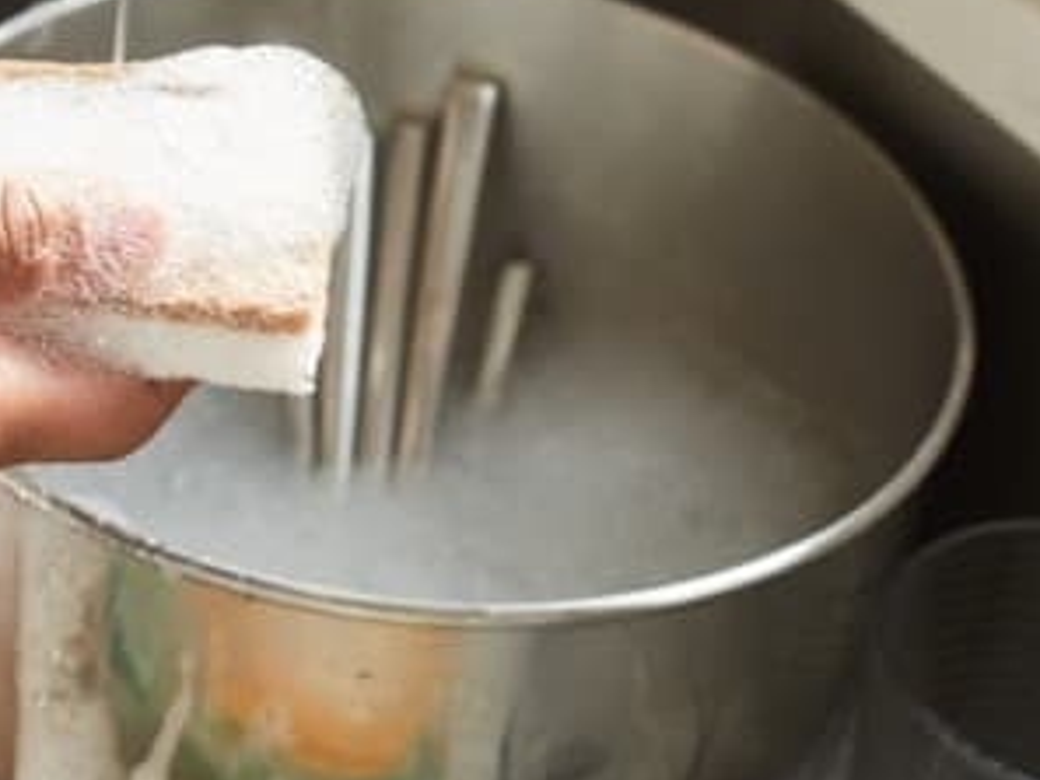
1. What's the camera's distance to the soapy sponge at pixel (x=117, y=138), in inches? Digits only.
40.7
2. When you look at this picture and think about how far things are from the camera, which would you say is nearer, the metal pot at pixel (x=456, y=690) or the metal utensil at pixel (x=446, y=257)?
metal pot
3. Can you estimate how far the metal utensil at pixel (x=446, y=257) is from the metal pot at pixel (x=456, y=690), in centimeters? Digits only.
20.6
